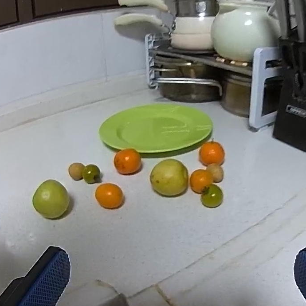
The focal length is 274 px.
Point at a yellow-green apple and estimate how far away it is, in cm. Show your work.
Location: (169, 177)
Edge pixels: (149, 178), (188, 178)
Apparent size = 188 - 149 = 39 px
Real size ≈ 5.1 cm
Distance = focal length * real size / apparent size = 274 * 5.1 / 39 = 35.8 cm
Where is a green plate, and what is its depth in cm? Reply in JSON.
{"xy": [156, 129], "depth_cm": 54.3}
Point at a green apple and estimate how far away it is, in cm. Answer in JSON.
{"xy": [51, 199], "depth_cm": 31.4}
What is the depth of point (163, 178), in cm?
35.1
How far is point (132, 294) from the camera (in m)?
0.243
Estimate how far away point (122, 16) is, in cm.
63.0
